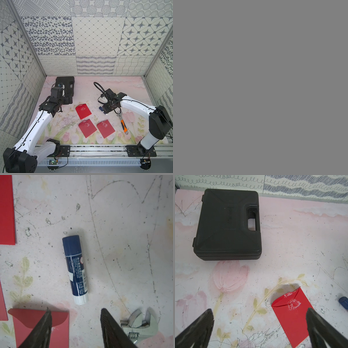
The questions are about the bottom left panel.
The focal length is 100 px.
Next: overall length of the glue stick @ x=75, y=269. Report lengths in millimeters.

About 97 millimeters

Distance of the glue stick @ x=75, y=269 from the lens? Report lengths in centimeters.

About 14 centimeters

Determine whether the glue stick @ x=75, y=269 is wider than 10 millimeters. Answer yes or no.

Yes

